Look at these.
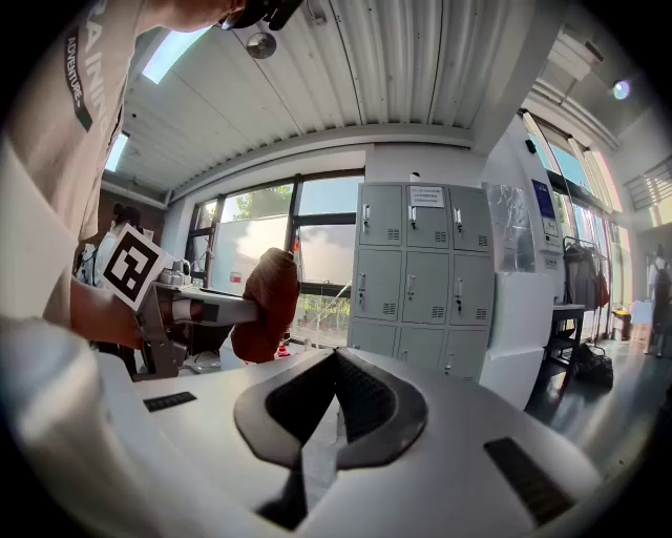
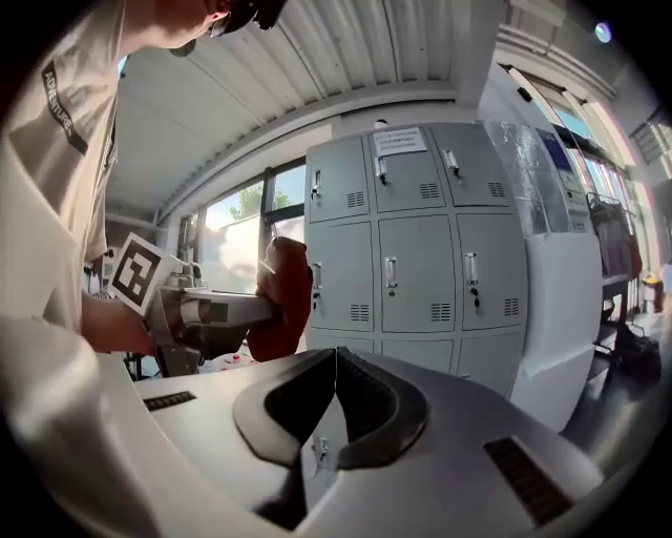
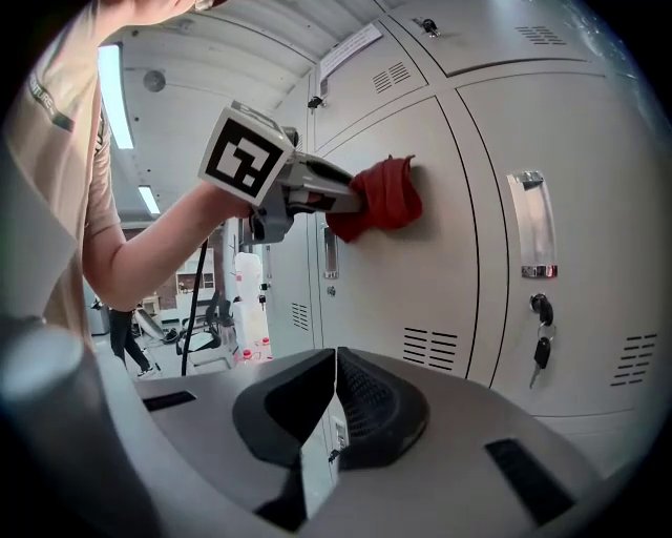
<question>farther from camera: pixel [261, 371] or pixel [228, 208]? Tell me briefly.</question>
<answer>I'd go with pixel [228, 208].</answer>
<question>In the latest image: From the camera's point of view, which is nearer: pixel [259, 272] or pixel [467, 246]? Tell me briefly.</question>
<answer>Should be pixel [467, 246].</answer>
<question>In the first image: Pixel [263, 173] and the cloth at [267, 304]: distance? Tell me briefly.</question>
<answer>Roughly 239.6 cm.</answer>
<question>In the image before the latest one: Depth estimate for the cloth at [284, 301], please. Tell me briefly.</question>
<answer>Approximately 16.2 cm.</answer>
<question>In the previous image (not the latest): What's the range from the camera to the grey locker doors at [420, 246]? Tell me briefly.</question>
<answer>52.4 cm from the camera.</answer>
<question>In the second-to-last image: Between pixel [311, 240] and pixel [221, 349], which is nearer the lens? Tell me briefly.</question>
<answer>That's pixel [221, 349].</answer>
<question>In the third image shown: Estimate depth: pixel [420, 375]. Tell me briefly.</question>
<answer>Approximately 6.6 cm.</answer>
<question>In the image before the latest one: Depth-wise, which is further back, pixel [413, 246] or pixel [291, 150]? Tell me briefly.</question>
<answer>Pixel [291, 150] is further.</answer>
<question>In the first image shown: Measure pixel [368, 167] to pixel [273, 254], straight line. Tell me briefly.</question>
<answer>I'd say 169.8 cm.</answer>
